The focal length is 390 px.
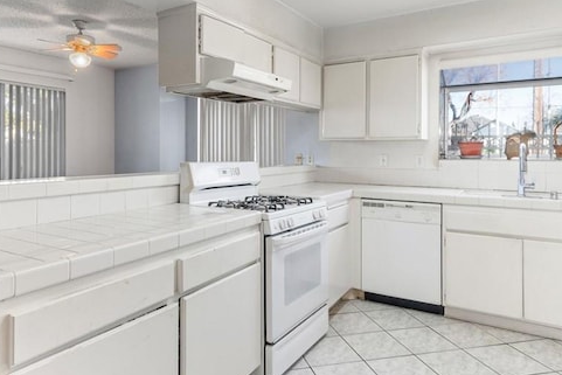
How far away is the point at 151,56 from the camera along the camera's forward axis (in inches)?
209

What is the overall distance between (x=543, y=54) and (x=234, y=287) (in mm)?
2941

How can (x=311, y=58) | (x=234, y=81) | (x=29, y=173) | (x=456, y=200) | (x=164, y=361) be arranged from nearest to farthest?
(x=164, y=361) → (x=234, y=81) → (x=456, y=200) → (x=311, y=58) → (x=29, y=173)

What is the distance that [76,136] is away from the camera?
5.64 metres

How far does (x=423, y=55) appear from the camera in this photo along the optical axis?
130 inches

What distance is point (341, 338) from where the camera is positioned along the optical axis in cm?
259

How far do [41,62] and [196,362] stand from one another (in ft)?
16.7

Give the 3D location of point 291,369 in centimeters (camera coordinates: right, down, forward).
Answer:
(5, 99, 222)

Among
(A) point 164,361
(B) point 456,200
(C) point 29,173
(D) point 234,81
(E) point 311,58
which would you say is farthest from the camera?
(C) point 29,173

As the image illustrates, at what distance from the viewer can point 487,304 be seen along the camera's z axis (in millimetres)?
2742

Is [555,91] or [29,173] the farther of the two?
[29,173]

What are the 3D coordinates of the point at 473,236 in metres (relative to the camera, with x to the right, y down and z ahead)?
(1.30, 0.33, 2.76)

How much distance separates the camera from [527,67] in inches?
124

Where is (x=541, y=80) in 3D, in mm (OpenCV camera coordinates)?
(2022, -842, 3112)

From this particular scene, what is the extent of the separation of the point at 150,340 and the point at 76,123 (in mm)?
5159

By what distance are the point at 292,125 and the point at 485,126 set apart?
1.75 metres

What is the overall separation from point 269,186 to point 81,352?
215 centimetres

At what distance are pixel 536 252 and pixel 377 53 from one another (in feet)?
6.43

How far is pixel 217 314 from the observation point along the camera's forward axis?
1709 millimetres

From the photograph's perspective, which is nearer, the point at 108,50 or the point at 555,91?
the point at 555,91

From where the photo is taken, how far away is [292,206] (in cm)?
232

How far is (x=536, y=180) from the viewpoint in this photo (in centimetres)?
310
